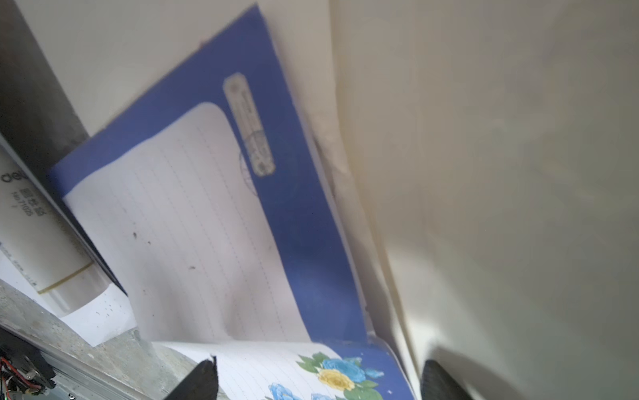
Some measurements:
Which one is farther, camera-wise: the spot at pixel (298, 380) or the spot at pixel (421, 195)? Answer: The spot at pixel (298, 380), it's more distant.
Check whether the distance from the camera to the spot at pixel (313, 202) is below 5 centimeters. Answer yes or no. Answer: No.
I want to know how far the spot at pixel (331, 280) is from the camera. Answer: Estimated at 8.6 centimeters.
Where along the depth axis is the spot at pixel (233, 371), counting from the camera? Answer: Roughly 13.9 centimeters from the viewpoint.
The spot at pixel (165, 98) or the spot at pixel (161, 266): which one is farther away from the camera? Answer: The more distant is the spot at pixel (161, 266).
